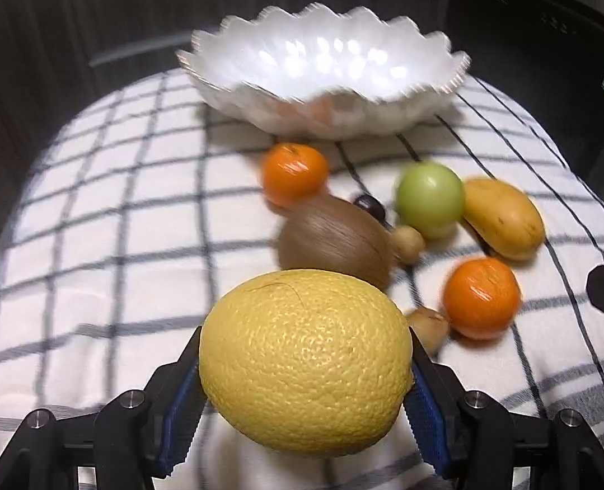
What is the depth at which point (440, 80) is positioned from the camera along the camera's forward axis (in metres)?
0.312

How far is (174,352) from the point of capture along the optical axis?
0.172 m

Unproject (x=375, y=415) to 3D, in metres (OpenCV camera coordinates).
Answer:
(0.017, 0.039, 0.071)

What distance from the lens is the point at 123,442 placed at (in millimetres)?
56

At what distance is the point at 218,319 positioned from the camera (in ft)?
0.282

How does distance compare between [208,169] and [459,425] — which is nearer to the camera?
[459,425]

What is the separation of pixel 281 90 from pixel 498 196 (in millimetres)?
263

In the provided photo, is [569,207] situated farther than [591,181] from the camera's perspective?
No

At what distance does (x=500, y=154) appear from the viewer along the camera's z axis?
290 mm

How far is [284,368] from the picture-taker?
7.2cm

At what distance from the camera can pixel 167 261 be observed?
0.211 meters

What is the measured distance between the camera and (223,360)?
7.8 centimetres

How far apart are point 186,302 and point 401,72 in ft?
1.130

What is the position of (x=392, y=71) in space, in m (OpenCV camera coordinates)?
(0.109, -0.208, 0.366)

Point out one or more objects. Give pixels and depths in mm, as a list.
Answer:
- white scalloped bowl (324, 74): 387 mm
- green apple (430, 198): 196 mm
- yellow mango (503, 217): 194 mm
- big yellow lemon (305, 359): 72 mm
- brown kiwi-like fruit (335, 245): 162 mm
- checked cloth (94, 256): 212 mm

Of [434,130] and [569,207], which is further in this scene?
[434,130]

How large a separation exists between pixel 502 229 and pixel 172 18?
2.899 feet
